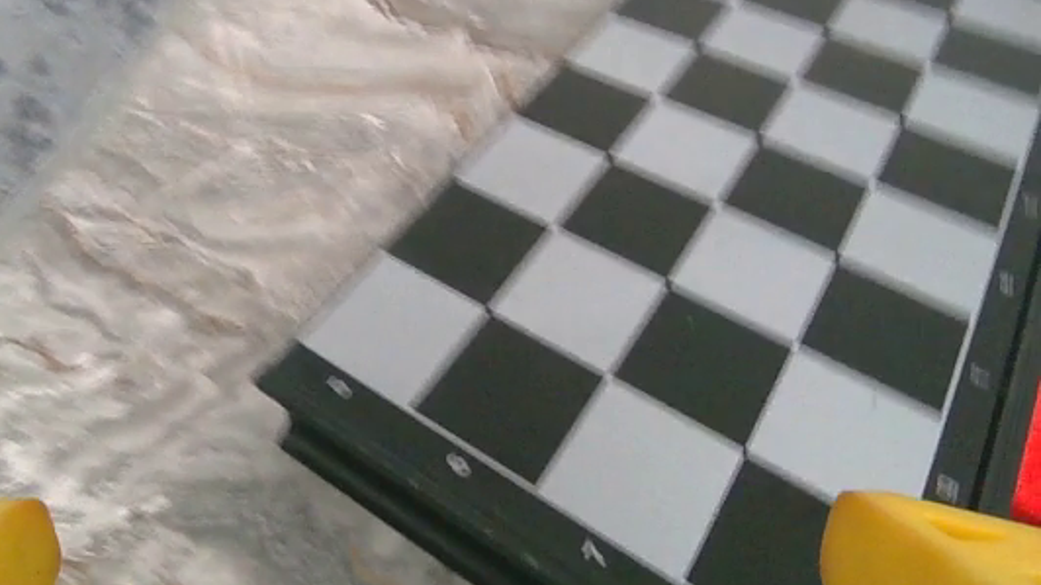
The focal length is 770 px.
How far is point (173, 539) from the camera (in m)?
0.23
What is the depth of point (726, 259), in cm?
24.1
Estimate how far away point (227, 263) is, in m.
0.29
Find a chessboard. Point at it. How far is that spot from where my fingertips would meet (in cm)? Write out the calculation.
Where the fingertips would meet: at (435, 540), depth ≈ 9.3 cm
Chessboard: at (728, 272), depth ≈ 23.7 cm
Ahead = object depth − fingertip depth = 23.7 − 9.3 = 14.4 cm
Right of the fingertips ≈ 9.3 cm
Down from the fingertips ≈ -2.8 cm
Distance = √(ahead² + right² + down²) = √(14.4² + 9.3² + (-2.8)²) = 17.4 cm
